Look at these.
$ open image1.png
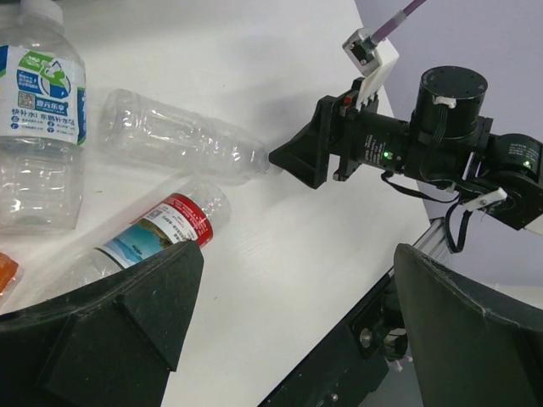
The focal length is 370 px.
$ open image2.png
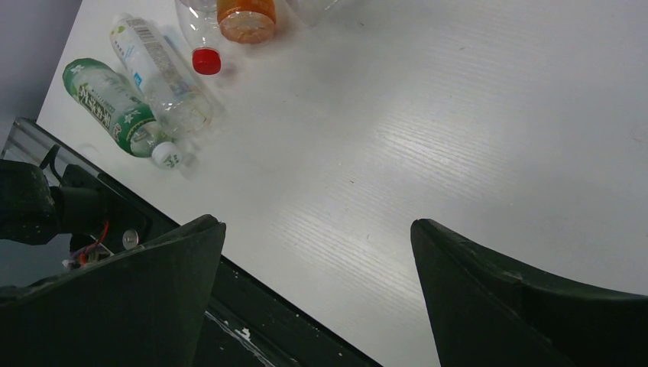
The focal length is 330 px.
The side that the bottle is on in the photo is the left.
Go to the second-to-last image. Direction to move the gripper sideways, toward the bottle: left.
